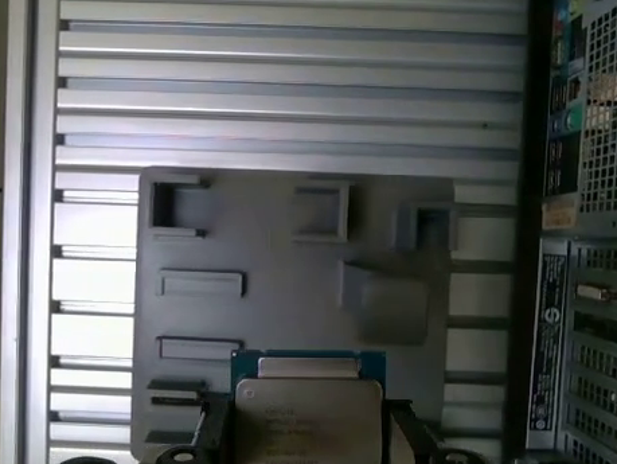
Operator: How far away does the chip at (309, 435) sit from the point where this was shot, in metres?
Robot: The distance from the camera to the chip at (309, 435) is 0.153 m.
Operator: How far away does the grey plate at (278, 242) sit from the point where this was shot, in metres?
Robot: The distance from the camera to the grey plate at (278, 242) is 0.367 m.
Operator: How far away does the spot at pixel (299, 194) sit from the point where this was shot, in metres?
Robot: The distance from the camera to the spot at pixel (299, 194) is 0.369 m.
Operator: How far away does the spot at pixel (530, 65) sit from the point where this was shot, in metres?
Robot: The distance from the camera to the spot at pixel (530, 65) is 0.368 m.
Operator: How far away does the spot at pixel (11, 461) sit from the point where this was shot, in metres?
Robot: The distance from the camera to the spot at pixel (11, 461) is 0.357 m.
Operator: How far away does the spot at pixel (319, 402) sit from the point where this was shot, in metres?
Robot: The distance from the camera to the spot at pixel (319, 402) is 0.153 m.
